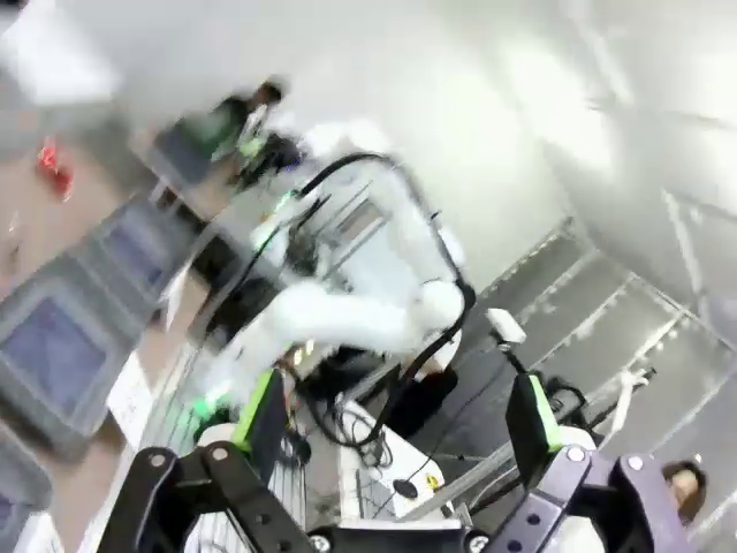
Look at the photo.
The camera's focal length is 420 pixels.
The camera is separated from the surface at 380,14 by 2944 millimeters.
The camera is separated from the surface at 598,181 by 2817 millimeters.
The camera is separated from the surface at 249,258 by 1970 millimeters.
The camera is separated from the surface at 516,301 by 3739 millimeters.
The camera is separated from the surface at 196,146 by 1793 millimeters.
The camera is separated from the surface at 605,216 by 3055 millimeters.
